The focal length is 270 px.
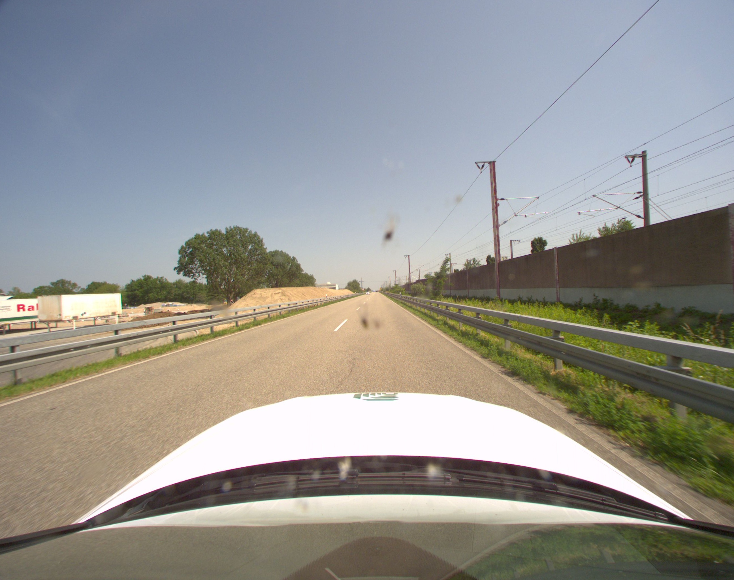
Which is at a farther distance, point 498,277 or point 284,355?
point 498,277

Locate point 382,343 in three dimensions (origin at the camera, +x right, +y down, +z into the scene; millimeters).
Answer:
(290, 1578, 8039)

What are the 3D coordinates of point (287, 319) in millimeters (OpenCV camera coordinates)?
(-4857, 1766, 15730)

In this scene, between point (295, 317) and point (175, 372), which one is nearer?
point (175, 372)

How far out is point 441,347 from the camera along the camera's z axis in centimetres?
716

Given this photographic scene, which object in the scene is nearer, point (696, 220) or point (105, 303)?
point (696, 220)

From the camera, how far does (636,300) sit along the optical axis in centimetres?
1070

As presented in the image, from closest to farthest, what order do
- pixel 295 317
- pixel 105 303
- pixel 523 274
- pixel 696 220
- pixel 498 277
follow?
pixel 696 220 < pixel 295 317 < pixel 523 274 < pixel 498 277 < pixel 105 303

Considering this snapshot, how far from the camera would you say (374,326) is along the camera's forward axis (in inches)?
454

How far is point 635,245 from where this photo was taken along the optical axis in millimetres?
10645

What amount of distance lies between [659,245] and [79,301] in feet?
164

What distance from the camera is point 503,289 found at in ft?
72.0

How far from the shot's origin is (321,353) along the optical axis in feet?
22.1

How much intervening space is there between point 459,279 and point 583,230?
39.8 metres

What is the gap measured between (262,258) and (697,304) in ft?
130

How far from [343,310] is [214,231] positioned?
25580 millimetres

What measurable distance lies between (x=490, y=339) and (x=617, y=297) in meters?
7.92

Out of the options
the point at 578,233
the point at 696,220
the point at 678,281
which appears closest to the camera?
the point at 696,220

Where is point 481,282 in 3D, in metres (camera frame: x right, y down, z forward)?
(10.54, -0.54, 26.40)

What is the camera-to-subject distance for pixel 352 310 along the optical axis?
2174 cm

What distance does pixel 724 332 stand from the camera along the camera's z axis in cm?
720

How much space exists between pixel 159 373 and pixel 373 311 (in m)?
15.3

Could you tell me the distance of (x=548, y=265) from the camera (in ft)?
52.7
